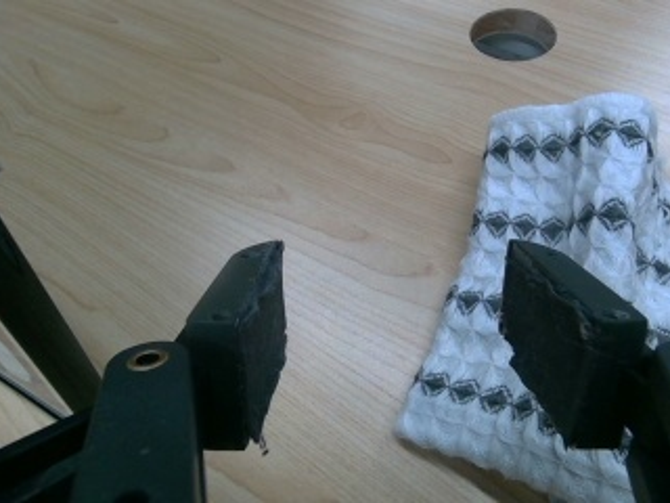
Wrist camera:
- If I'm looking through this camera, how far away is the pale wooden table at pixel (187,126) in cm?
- Around 26.2 cm.
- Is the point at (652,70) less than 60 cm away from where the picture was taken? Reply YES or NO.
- YES
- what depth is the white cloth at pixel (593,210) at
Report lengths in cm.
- It's roughly 15.1 cm from the lens.
